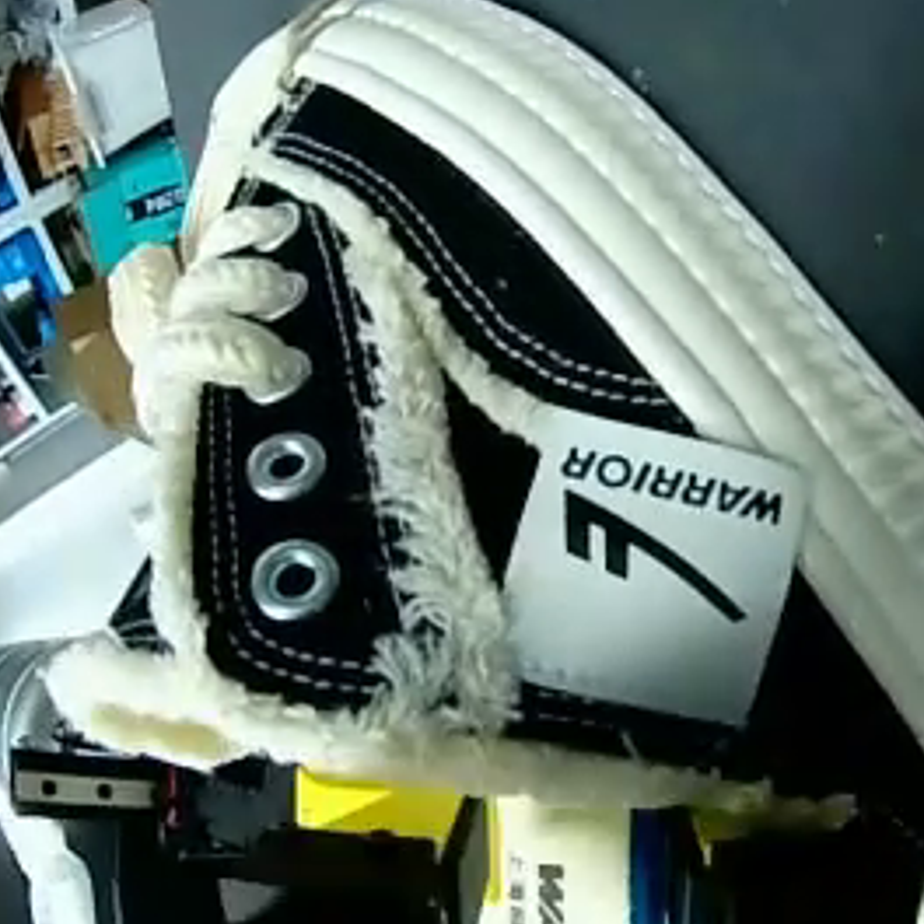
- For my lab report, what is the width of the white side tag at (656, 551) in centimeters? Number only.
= 3.3
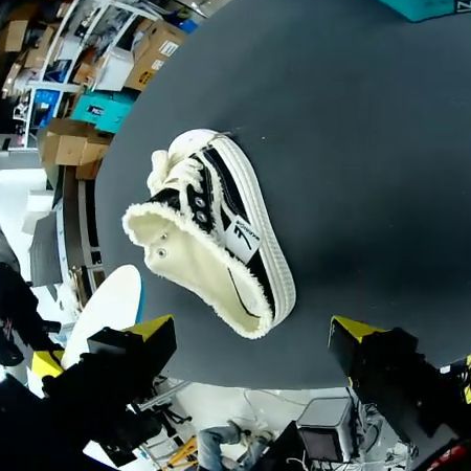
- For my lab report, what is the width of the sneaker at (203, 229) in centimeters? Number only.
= 13.1
